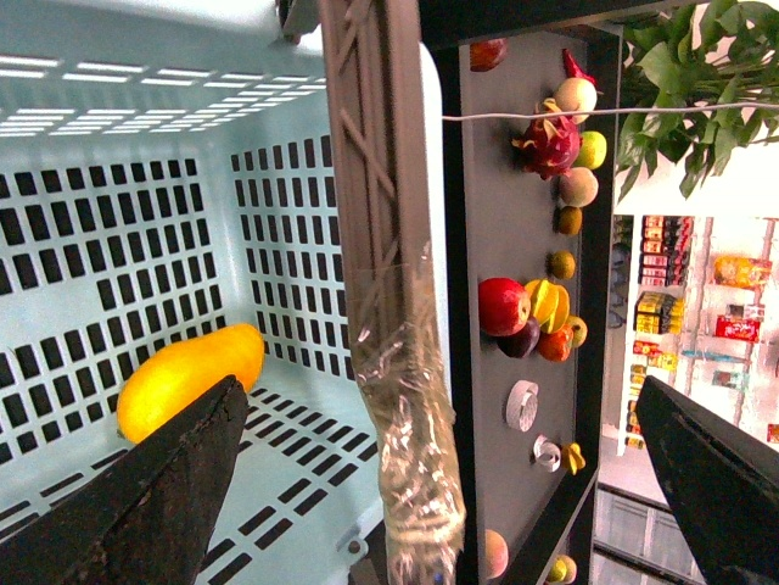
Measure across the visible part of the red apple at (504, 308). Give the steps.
Physical size ≈ 9.6 cm
Endpoints: (504, 278), (504, 335)
Size in pixels = 335 - 278 = 57 px
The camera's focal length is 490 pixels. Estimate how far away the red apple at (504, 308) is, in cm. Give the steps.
Depth = focal length * physical size / size in pixels = 490 * 9.6 / 57 = 82.5 cm
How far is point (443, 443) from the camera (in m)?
0.098
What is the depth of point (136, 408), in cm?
32.6
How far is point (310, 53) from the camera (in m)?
0.215
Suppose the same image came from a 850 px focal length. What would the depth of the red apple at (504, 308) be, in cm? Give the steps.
Depth = focal length * physical size / size in pixels = 850 * 9.6 / 57 = 143.2 cm
